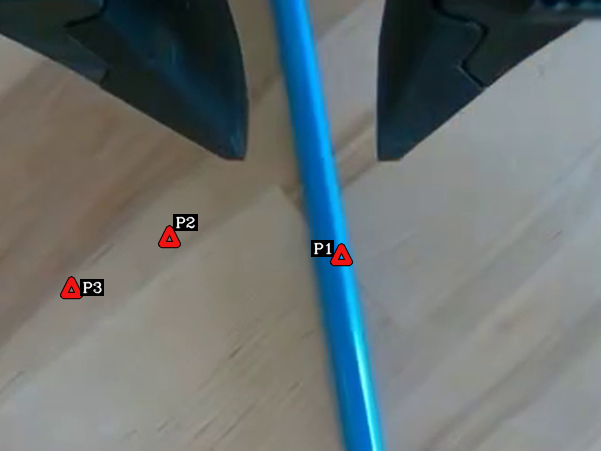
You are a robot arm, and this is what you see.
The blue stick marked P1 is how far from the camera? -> 0.123 m.
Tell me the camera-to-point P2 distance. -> 0.128 m.
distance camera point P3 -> 0.127 m.
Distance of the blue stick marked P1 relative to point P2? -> 0.037 m.
